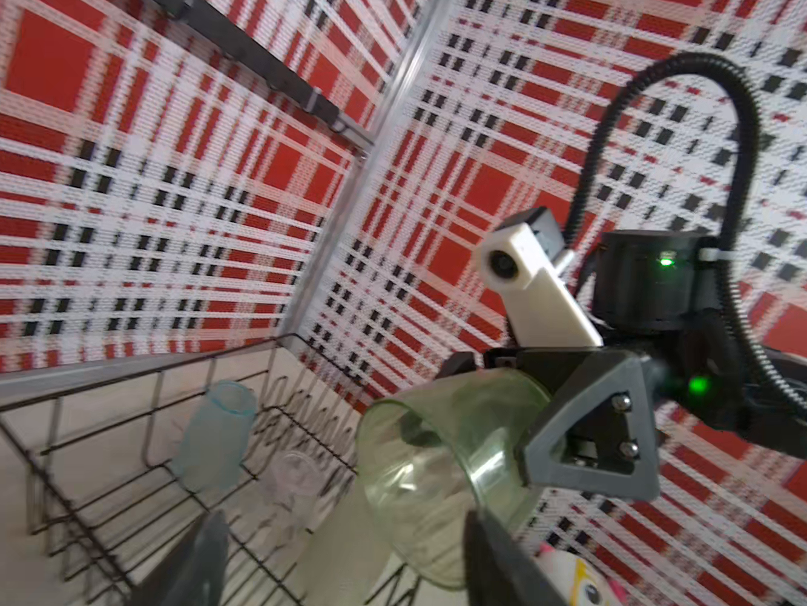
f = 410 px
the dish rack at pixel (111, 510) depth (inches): 16
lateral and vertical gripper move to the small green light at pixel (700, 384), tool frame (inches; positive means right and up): [9, -3]
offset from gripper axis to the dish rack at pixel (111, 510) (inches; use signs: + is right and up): [-9, -11]
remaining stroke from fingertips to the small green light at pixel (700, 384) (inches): 6
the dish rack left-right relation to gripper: left
